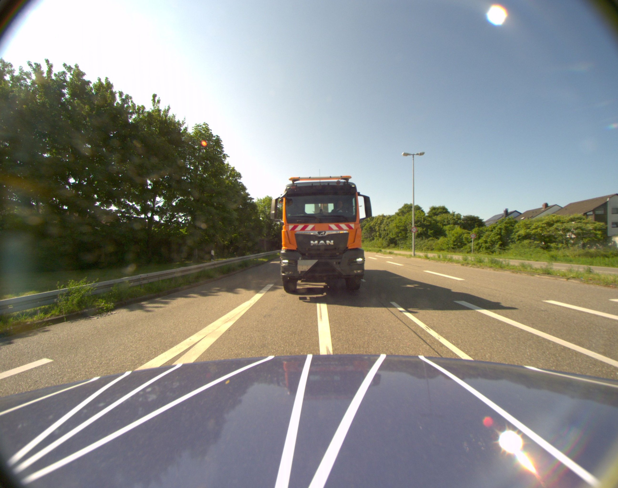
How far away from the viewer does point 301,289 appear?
8.07 m

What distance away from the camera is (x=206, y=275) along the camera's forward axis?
9.87m

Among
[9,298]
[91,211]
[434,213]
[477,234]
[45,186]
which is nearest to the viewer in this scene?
[9,298]

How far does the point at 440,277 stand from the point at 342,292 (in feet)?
17.6

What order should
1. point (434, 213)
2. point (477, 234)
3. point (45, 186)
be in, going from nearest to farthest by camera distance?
point (45, 186), point (477, 234), point (434, 213)

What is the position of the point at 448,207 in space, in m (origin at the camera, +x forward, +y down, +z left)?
(63.07, -11.38, -40.11)

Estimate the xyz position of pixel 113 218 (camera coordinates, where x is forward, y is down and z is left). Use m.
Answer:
(12.91, -1.64, 11.70)

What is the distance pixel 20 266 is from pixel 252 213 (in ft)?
57.1

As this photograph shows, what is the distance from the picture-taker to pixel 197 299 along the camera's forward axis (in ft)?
23.6

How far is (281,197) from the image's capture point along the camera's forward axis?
19.9 ft

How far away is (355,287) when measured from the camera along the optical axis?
6680 mm

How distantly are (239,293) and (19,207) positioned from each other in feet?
47.1

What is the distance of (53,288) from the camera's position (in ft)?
27.2

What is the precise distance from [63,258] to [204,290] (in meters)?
12.6

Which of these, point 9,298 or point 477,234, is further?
point 477,234

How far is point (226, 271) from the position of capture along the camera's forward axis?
11.6m

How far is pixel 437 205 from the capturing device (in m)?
62.6

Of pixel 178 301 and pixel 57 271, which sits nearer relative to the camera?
pixel 178 301

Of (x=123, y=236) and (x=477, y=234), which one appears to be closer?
(x=123, y=236)

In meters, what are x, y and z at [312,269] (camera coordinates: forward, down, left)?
(5.83, 0.63, -0.07)

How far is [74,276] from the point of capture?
11.4 metres

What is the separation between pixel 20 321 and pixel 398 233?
59.5 m

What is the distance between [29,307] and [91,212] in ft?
37.6
